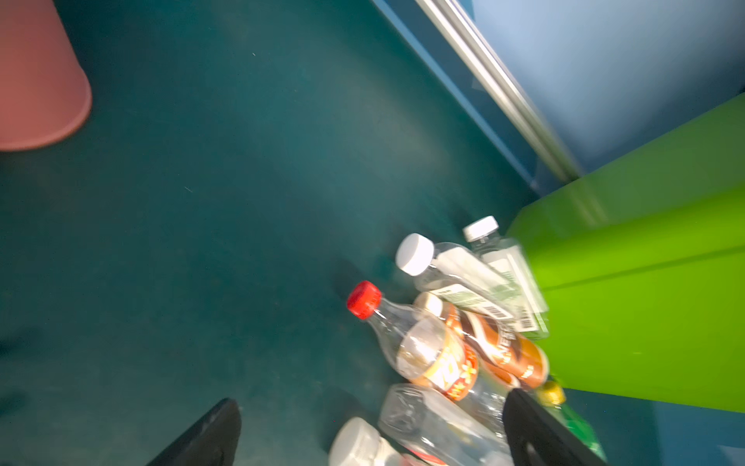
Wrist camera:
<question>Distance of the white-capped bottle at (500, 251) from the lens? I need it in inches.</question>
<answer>12.6</answer>
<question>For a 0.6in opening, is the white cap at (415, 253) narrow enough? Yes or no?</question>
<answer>no</answer>
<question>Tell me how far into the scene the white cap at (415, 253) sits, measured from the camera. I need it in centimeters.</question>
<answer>25.3</answer>
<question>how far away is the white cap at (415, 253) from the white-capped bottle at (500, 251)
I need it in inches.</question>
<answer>5.3</answer>
